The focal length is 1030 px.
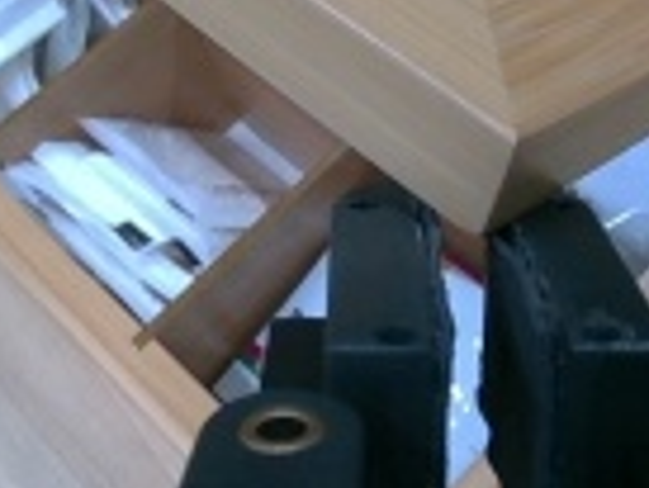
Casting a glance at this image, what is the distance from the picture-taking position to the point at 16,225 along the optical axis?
235 mm

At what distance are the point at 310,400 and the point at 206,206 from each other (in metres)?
0.18

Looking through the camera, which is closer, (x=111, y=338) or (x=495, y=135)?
(x=495, y=135)

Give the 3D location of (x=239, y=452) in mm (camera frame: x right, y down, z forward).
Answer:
(-5, 13, 68)

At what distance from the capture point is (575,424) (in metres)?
0.07

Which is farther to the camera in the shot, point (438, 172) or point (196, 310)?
point (196, 310)

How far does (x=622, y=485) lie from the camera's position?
2.99 inches

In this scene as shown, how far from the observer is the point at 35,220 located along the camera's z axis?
9.23 inches

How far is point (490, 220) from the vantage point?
92mm

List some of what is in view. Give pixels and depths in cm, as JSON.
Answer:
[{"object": "tea box", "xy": [78, 305], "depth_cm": 22.3}]

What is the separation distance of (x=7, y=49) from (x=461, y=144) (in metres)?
0.20

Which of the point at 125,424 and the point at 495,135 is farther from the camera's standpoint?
the point at 125,424

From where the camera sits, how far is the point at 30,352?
306 millimetres

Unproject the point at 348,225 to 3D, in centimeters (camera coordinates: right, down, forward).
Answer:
(0.2, -0.2, 9.5)

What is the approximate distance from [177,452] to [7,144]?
3.72 inches

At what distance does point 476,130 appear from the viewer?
8.8cm

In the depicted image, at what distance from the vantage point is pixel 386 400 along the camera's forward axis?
0.246 feet

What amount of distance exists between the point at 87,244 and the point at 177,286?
2.5 centimetres
